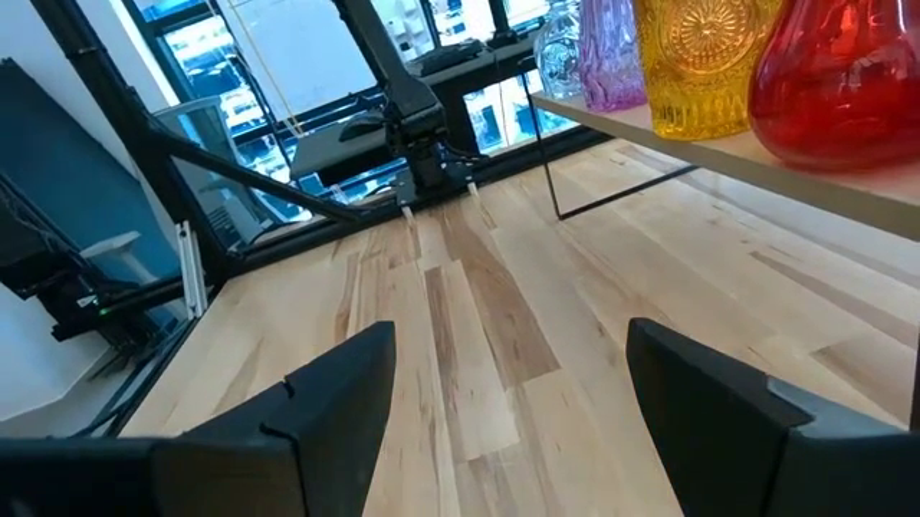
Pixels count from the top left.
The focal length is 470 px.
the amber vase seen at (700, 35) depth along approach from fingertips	0.128 meters
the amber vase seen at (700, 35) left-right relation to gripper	right
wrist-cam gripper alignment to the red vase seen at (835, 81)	right: 0.105 meters, up: 0.058 meters
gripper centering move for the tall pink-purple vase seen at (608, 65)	right: 0.084 meters, up: 0.069 meters
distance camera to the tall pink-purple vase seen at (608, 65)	0.320 meters
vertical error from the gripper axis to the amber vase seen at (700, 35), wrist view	up: 0.077 meters
